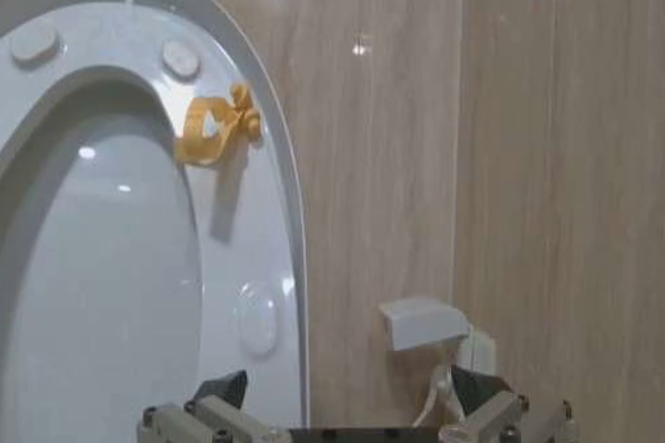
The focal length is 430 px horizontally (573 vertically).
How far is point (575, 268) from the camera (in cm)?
50.1
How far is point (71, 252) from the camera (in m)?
0.39
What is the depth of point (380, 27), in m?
0.72
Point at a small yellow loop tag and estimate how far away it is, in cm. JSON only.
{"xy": [239, 119], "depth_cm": 36.2}
